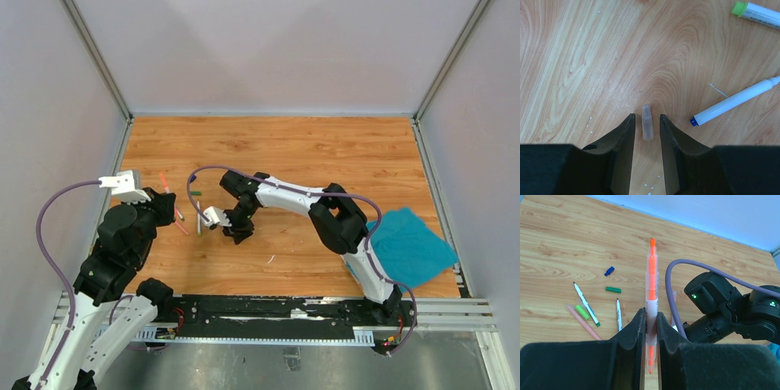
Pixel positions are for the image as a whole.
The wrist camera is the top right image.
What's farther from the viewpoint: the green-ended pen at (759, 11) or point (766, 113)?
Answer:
The more distant is point (766, 113).
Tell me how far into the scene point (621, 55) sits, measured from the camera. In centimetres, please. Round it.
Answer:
About 15 centimetres from the camera.
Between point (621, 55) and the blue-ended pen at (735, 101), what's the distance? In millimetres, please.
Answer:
Around 108 millimetres.
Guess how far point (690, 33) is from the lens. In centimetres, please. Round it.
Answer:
It's 13 centimetres away.
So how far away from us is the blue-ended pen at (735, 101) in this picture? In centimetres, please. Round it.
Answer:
Somewhere near 13 centimetres.
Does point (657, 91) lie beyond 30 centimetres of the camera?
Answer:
No
